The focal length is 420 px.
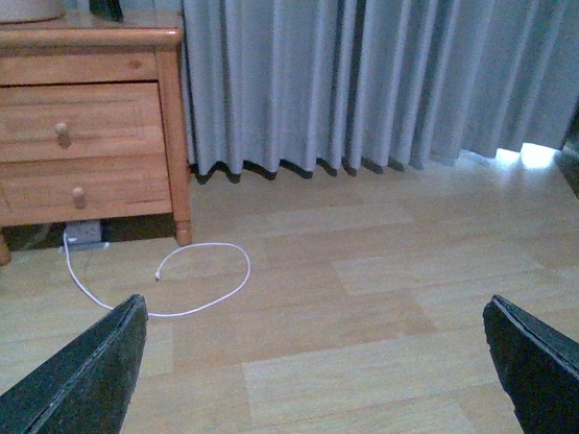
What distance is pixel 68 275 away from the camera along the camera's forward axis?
94.4 centimetres

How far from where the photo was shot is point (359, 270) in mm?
1010

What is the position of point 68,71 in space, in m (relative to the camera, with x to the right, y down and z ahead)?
(-0.430, -0.283, 0.789)

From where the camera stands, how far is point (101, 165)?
35.27 inches

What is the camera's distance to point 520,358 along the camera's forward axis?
0.088 metres

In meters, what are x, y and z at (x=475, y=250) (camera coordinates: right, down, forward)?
(0.480, 0.088, 1.083)

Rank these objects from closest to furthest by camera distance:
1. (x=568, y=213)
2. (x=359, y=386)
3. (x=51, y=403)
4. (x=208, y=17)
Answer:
(x=51, y=403)
(x=359, y=386)
(x=208, y=17)
(x=568, y=213)

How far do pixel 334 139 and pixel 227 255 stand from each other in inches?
18.29

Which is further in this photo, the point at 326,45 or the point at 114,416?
the point at 326,45

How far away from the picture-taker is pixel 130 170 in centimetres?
91.8

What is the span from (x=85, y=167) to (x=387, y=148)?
80.7 centimetres

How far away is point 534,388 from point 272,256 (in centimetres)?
97.2

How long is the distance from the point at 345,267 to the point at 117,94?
64.2cm

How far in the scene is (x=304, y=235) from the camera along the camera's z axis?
112.3cm

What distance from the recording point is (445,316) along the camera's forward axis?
899 millimetres

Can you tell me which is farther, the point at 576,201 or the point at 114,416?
the point at 576,201

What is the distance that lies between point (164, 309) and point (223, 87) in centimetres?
58.5

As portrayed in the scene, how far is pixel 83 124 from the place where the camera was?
0.845 m

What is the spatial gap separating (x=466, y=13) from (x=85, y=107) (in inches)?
37.56

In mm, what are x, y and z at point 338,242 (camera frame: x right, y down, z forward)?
(128, 67, 1101)

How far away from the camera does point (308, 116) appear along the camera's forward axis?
116.0cm

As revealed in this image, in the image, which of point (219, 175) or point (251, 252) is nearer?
point (251, 252)

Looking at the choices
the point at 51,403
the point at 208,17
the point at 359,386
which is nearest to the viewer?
the point at 51,403
